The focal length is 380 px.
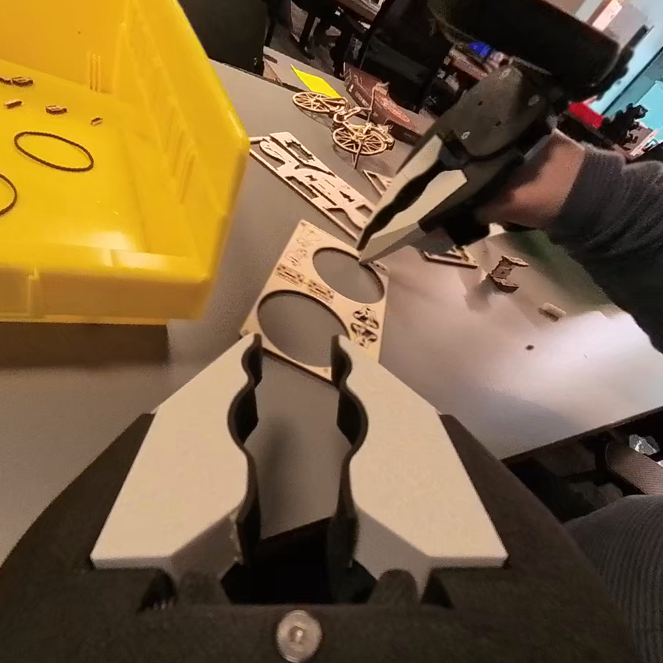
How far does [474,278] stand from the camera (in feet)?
1.479

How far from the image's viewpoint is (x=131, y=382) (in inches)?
6.57

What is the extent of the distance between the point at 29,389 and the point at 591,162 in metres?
0.363

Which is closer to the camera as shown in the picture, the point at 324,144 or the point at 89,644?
the point at 89,644

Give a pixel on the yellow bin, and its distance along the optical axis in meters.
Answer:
(192, 199), 0.174 meters

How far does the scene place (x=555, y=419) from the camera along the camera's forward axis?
32.6cm

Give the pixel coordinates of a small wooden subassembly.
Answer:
[506, 270]

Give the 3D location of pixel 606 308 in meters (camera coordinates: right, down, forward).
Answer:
(0.403, -0.025, 0.611)

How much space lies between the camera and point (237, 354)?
117 mm

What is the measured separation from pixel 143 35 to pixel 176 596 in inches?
12.56

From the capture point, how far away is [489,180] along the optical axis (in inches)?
10.62

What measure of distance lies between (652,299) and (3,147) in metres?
0.461

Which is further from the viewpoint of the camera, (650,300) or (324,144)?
(324,144)

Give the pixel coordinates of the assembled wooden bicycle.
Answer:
(349, 121)

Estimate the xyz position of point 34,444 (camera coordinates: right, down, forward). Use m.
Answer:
(-0.113, 0.043, 0.131)

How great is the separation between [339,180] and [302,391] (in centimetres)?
31.2

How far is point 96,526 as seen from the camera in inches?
2.38

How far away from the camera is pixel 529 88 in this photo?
0.882ft

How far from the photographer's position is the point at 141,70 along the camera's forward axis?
0.260 meters
